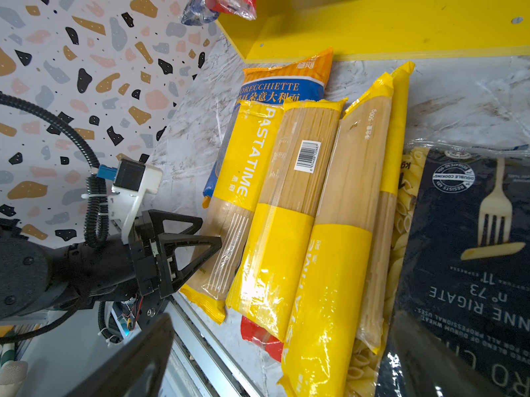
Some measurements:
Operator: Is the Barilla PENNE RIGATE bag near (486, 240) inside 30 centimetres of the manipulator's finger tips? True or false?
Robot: true
